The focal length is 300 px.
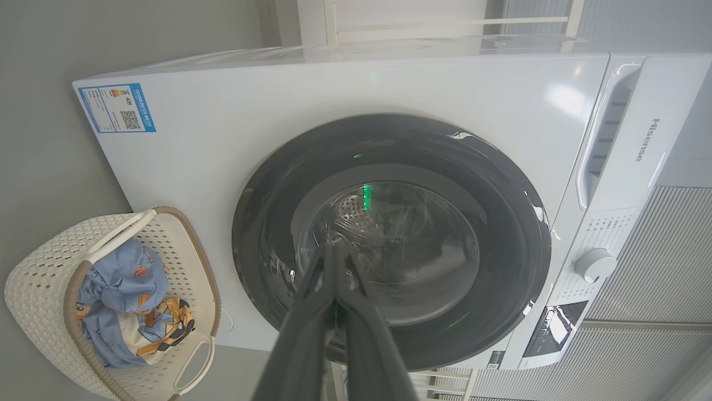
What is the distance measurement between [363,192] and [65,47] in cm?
46.9

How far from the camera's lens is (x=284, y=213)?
42.2 centimetres

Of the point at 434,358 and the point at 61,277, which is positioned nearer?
the point at 61,277

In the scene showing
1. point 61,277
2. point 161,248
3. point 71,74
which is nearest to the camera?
point 61,277

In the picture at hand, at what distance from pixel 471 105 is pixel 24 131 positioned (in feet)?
1.788

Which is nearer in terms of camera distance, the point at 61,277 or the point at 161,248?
the point at 61,277

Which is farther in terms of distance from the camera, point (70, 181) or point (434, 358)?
point (434, 358)

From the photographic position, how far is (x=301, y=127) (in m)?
0.380

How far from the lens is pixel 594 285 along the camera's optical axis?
0.479m

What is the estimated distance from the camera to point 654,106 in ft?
1.076

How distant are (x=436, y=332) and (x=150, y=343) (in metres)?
0.458

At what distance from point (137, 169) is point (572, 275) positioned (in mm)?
678

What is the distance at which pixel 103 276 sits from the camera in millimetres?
389

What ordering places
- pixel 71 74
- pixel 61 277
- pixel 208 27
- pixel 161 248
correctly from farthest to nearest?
1. pixel 208 27
2. pixel 161 248
3. pixel 71 74
4. pixel 61 277

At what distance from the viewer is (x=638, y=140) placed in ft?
1.147

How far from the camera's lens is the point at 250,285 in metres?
0.492

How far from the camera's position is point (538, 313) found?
51.8cm

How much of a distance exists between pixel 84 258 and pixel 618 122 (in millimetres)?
611

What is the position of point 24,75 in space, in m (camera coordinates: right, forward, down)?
(-0.413, 0.339, -0.156)

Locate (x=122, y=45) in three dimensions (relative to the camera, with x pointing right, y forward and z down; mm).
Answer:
(-394, 480, -263)

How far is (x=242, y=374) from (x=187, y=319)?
558 millimetres

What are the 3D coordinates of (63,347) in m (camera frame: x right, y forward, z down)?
(-0.339, 0.327, 0.171)

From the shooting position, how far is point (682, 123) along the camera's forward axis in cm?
33.7
